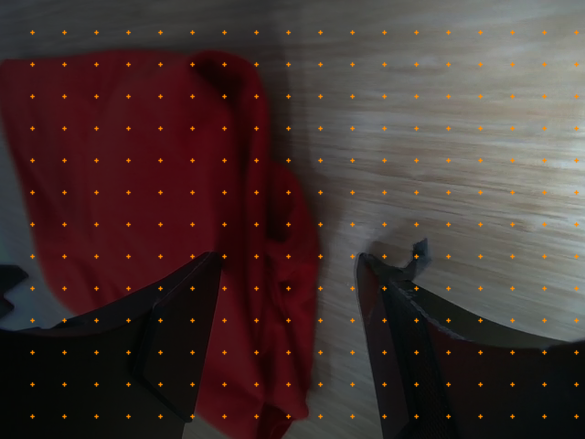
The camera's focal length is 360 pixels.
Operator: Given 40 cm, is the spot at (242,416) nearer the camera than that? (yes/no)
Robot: Yes.
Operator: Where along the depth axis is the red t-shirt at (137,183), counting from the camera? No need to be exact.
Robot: 17 cm from the camera.
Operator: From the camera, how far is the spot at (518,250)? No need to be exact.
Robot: The camera is 11 cm from the spot at (518,250).
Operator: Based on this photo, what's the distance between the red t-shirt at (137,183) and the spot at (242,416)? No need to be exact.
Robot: They're about 13 cm apart.
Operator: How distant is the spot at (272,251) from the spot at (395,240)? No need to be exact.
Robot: approx 5 cm
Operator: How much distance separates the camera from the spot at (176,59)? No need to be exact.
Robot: I'd say 15 cm.
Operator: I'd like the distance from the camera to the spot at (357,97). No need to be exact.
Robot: It's 12 cm away.
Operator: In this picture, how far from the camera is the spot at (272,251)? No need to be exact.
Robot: About 15 cm from the camera.
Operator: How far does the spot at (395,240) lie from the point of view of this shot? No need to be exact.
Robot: Around 14 cm.
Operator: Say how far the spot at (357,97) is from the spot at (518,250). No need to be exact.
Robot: Estimated: 7 cm.
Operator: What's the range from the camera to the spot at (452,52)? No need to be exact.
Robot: Close to 10 cm.
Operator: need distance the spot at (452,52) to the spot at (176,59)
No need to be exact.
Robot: I'd say 11 cm.
